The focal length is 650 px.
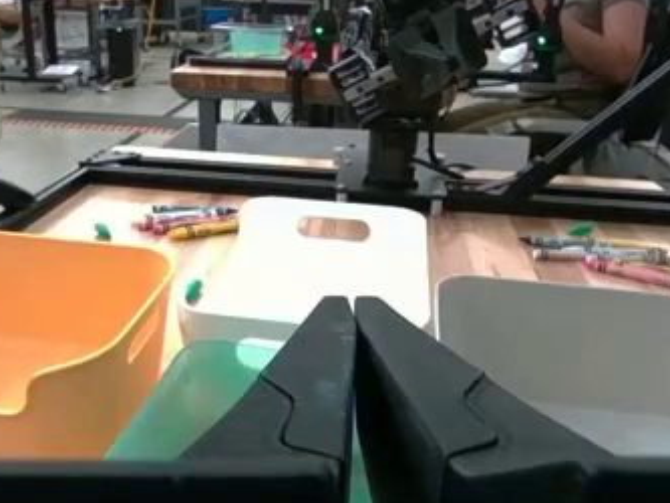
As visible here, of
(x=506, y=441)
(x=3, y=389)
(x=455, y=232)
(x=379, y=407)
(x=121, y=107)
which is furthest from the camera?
(x=121, y=107)

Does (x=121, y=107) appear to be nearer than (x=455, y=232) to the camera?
No

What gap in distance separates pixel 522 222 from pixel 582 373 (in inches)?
13.24

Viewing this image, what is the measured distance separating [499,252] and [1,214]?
497 mm

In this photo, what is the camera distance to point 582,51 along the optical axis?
70.91 inches

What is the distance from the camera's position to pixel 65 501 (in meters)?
0.034

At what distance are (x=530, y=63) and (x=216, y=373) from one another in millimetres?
1809

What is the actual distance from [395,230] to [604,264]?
0.796 ft

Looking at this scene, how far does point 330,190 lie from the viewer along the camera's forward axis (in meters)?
0.763

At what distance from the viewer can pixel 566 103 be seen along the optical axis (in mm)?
1942

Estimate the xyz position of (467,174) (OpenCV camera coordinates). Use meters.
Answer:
(0.173, -0.102, 0.861)

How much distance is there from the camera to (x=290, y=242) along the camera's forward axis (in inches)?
20.54

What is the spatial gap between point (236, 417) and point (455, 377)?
0.026 metres

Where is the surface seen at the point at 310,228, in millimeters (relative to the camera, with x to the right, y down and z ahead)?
(-20, -19, 529)

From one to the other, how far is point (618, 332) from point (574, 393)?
0.166 ft

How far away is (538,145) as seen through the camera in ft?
5.989

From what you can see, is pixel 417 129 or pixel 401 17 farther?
pixel 417 129

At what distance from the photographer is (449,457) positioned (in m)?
0.062

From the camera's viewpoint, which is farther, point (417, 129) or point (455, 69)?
point (417, 129)

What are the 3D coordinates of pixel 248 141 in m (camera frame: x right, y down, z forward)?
(-0.228, -0.288, 1.689)

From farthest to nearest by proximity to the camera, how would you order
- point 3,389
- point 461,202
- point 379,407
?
point 461,202, point 3,389, point 379,407

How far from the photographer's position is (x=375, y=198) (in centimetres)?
75.0

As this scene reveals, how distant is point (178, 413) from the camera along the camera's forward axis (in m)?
0.322
